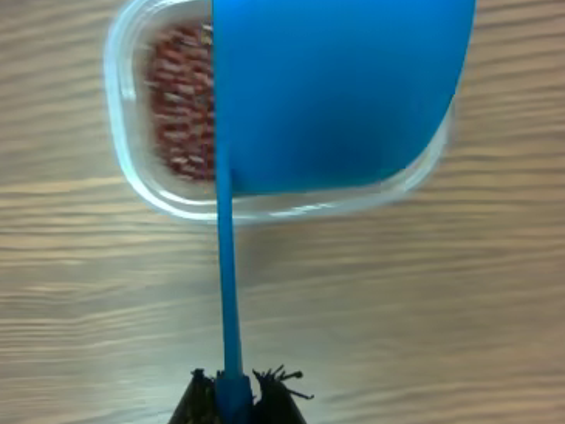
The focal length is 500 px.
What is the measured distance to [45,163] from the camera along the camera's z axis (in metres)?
0.304

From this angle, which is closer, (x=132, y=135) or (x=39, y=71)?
(x=132, y=135)

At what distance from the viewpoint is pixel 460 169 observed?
322 mm

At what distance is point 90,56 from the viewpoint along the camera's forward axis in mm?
294

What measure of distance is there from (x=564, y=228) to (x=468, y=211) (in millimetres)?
65

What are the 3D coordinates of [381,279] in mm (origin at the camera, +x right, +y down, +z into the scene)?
(64, 44, 333)

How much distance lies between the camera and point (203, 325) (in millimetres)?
332

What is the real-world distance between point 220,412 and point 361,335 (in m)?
0.278

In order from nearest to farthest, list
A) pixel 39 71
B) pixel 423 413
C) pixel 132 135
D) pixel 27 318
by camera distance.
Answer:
pixel 132 135
pixel 39 71
pixel 27 318
pixel 423 413

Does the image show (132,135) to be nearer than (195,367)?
Yes

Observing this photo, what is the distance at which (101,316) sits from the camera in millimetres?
326

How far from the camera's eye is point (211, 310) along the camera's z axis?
33.0cm

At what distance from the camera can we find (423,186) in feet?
1.059

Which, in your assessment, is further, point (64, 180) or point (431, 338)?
point (431, 338)

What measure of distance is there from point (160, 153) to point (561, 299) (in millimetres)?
278

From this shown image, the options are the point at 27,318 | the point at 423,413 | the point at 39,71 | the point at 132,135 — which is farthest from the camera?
the point at 423,413

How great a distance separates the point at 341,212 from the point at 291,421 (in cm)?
25.4

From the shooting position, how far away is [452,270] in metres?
0.335

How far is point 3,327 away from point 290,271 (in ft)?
0.642

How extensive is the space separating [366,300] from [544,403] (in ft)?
0.494

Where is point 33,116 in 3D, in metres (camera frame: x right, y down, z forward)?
(-0.153, -0.058, 0.298)

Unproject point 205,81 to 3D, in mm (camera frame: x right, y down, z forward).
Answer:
(-42, -71, 271)

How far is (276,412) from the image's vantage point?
2.95 inches
